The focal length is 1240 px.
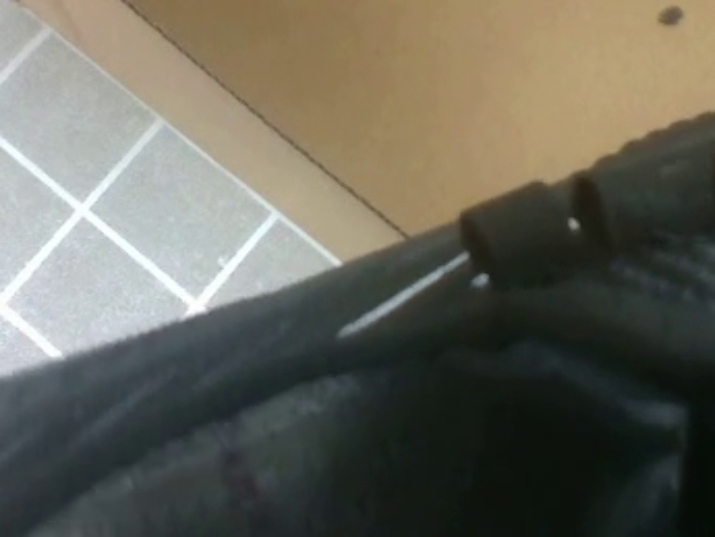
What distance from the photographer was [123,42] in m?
0.32

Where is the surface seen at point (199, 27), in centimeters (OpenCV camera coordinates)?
(-5.1, -7.8, 40.0)

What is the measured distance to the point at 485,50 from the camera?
404 mm

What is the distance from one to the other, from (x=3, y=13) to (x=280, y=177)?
0.13 meters

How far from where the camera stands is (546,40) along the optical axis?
40.5cm

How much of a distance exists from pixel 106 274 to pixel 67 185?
0.104 feet

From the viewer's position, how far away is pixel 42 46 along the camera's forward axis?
40.0cm

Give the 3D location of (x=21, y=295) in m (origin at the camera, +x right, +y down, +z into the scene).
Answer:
(-0.105, 0.008, 0.388)

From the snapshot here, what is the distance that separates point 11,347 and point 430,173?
0.14 metres

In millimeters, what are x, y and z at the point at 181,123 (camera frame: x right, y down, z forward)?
(-53, -44, 374)

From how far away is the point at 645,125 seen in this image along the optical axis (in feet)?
1.32

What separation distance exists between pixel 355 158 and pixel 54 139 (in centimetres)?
9.7

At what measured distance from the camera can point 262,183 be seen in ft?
1.20

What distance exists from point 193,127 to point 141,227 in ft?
0.15

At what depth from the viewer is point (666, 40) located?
1.334 feet

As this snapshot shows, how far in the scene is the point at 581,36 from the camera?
1.331ft

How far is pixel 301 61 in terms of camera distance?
1.314 feet
